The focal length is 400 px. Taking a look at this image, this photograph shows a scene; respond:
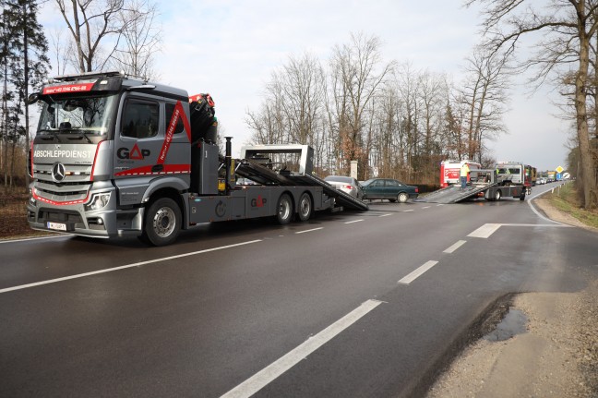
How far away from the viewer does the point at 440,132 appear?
171 ft

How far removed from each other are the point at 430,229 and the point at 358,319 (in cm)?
806

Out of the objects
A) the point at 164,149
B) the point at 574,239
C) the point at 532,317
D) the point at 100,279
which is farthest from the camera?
the point at 574,239

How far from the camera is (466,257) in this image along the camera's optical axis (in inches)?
294

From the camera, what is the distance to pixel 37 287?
504 centimetres

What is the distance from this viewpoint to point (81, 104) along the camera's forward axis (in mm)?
7453

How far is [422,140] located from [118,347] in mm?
52028

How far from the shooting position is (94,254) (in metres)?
7.21

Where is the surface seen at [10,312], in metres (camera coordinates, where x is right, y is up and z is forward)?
(-3.00, -1.18, 4.14)

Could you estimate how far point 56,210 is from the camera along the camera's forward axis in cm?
732

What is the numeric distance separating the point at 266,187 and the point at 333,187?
4534mm

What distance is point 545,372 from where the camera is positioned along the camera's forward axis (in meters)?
3.01

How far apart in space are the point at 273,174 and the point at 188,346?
923 centimetres

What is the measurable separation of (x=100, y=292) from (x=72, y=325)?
3.68 ft

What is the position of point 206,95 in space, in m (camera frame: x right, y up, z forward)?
(-2.12, 2.36, 9.10)

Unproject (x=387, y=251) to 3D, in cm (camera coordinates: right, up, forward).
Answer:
(174, -104, 788)

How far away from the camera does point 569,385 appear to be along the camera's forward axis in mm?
2814

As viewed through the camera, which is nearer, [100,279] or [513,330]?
[513,330]

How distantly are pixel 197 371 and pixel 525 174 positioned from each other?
3852 cm

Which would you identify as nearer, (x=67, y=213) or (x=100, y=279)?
(x=100, y=279)

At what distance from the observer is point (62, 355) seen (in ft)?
10.4

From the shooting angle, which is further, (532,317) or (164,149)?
(164,149)

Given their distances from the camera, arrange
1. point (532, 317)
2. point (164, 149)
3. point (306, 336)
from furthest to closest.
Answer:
1. point (164, 149)
2. point (532, 317)
3. point (306, 336)
